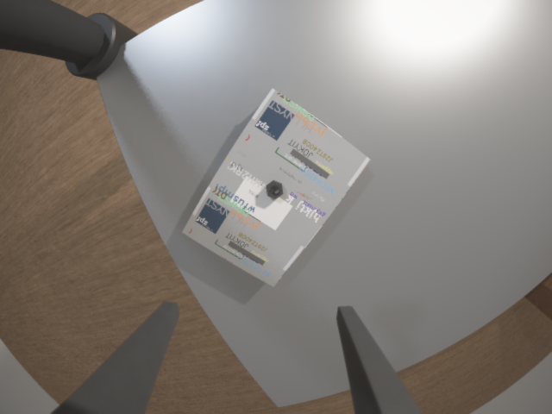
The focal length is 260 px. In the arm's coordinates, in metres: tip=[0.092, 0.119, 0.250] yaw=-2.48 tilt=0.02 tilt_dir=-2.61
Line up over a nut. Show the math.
Nut: pixel (272, 194)
Spot straight below the gripper: (266, 203)
Error right in the picture: about 0.006 m
Error up in the picture: about 0.011 m
Picture right, in the arm's axes = (cos(yaw), sin(yaw)) = (cos(-2.48), sin(-2.48)) = (-0.789, -0.614)
Picture up, in the arm's axes = (-sin(yaw), cos(yaw)) = (0.614, -0.789)
Move = error right * picture right + error up * picture up = 0.006 * (-0.789, -0.614) + 0.011 * (0.614, -0.789) = (0.002, -0.012) m
Target = tip + move = (0.092, 0.119) + (0.002, -0.012) = (0.094, 0.107) m
Length of the move = sqrt(0.002^2 + (-0.012)^2) = 0.012 m
Lined up to begin with (within 0.02 m)? 0.012 < 0.02, so yes
